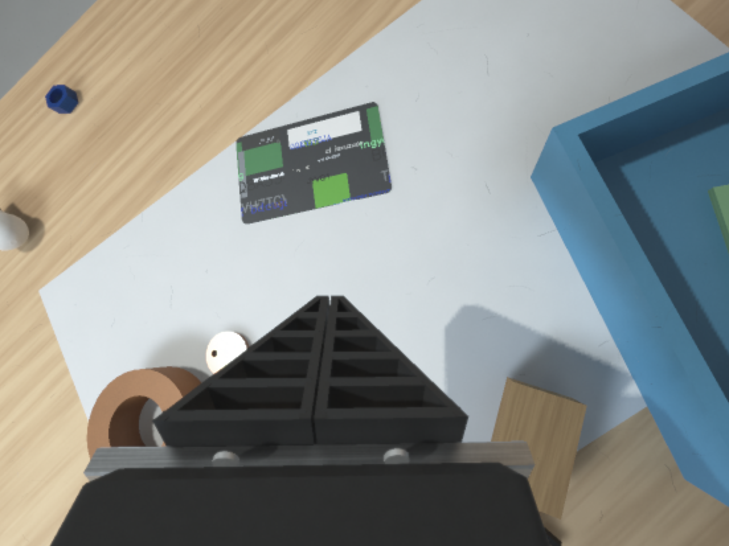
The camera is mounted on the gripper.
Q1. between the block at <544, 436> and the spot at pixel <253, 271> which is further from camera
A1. The spot at pixel <253, 271>.

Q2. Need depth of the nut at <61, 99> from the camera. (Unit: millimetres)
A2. 258 mm.

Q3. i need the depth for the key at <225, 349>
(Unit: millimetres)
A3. 206 mm.

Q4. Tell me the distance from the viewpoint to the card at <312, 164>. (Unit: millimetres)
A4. 215 mm.

